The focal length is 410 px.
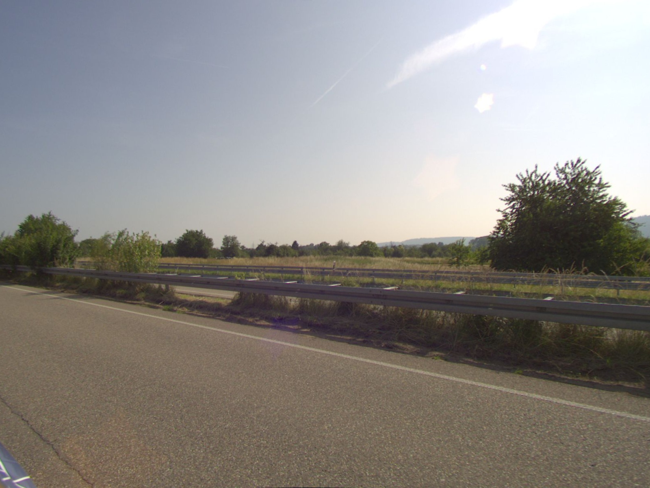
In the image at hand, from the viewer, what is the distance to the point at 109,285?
1500 cm

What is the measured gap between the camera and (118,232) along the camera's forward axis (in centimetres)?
1618

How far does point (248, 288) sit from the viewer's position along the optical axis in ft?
31.5

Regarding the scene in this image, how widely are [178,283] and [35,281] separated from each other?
548 inches

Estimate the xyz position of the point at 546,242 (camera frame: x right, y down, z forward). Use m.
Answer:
(18.09, -0.08, 33.98)

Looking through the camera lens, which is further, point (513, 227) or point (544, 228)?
point (513, 227)

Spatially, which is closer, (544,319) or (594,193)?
(544,319)

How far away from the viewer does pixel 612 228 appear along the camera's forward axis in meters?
35.1

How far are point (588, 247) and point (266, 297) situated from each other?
34.9 metres

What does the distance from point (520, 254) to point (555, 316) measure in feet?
115

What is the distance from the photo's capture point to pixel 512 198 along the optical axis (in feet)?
130

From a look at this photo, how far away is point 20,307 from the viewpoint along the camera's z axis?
10.8 meters

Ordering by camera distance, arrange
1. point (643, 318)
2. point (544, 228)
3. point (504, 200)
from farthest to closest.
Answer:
1. point (504, 200)
2. point (544, 228)
3. point (643, 318)

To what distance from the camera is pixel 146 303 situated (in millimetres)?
12091

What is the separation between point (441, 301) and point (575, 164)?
38.4m

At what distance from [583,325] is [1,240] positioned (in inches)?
1283

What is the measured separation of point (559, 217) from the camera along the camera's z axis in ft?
110

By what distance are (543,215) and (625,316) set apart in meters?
32.9

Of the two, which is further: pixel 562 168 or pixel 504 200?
pixel 504 200

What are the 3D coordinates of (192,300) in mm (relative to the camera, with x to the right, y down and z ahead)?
(-3941, 1631, 11866)

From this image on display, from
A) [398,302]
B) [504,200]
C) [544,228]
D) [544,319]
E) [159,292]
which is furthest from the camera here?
[504,200]

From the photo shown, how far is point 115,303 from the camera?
37.3 feet

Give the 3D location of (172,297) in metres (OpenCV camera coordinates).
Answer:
(-4.63, 1.57, 12.12)
